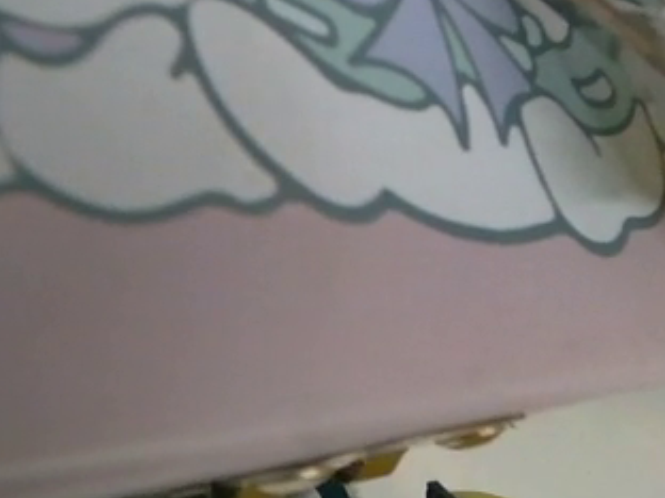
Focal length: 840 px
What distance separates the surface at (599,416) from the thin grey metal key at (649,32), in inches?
5.4 inches
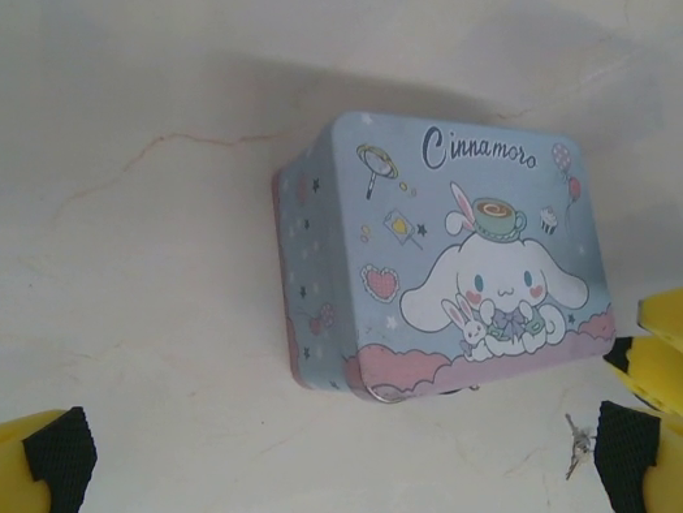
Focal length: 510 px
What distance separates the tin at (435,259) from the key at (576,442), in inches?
8.8 inches
